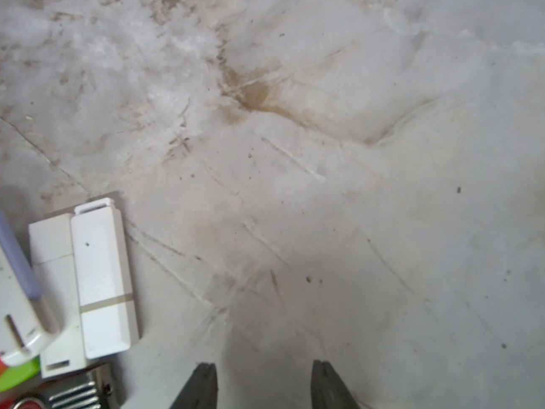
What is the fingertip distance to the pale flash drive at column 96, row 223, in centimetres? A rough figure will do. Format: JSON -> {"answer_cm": 8}
